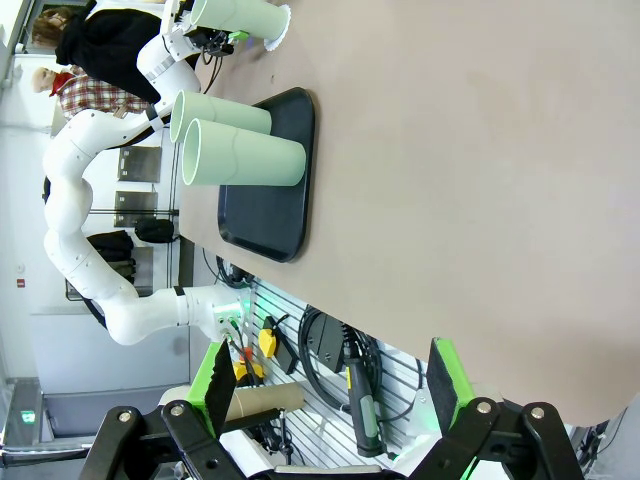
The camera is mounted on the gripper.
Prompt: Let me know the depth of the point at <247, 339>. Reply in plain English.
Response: The camera sees the point at <247, 339> at a depth of 38.8 in.

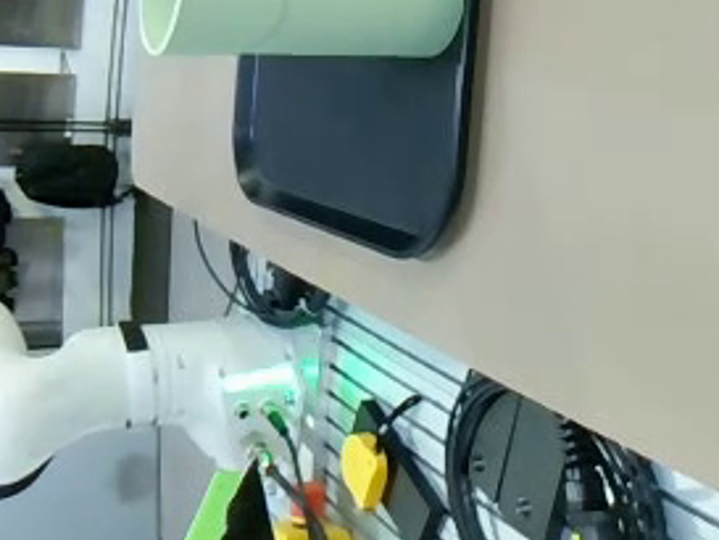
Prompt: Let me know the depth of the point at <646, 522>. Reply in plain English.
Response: The camera sees the point at <646, 522> at a depth of 22.9 in.

